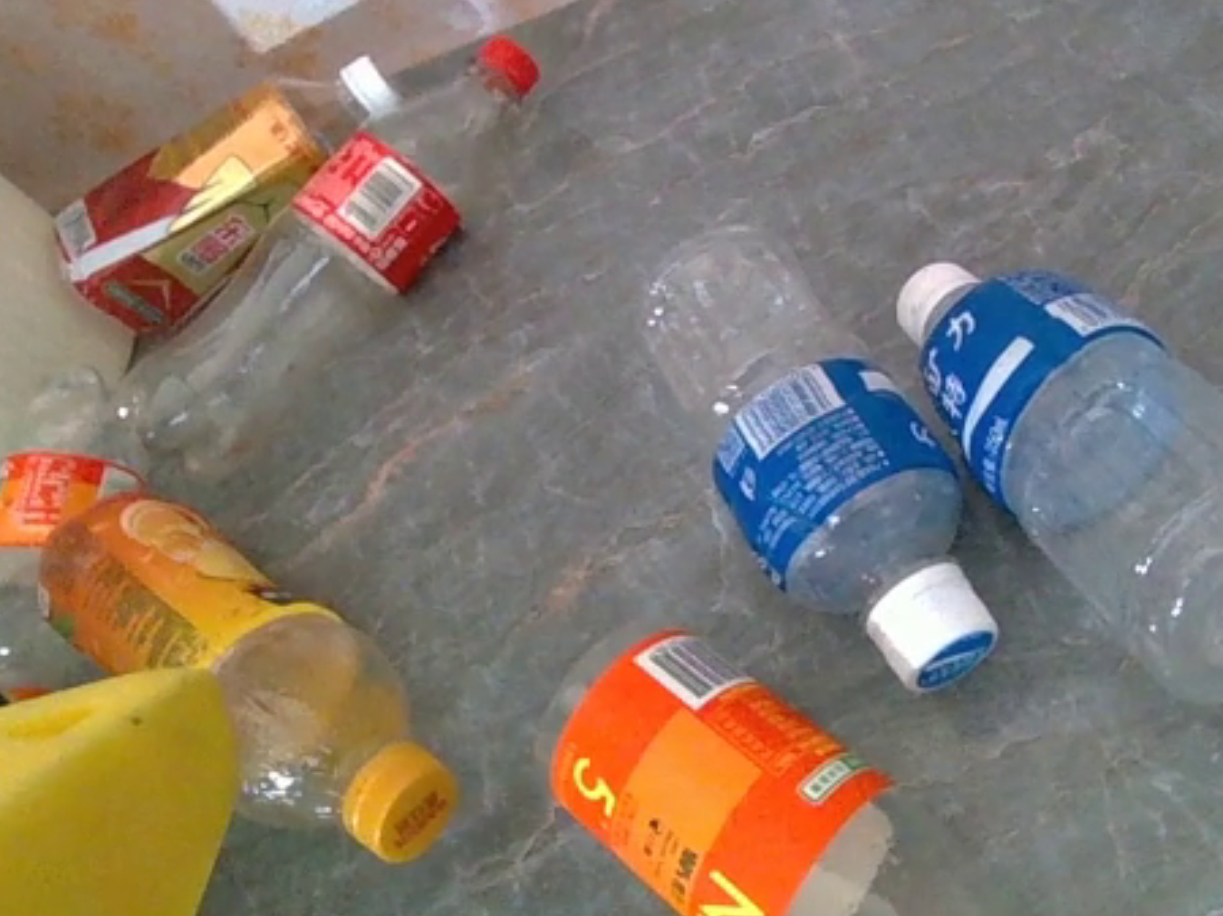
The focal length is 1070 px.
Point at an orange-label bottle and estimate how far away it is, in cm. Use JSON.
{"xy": [688, 770], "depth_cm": 26.5}
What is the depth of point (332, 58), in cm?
61.9
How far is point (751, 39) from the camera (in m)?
0.509
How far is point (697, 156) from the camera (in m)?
0.478
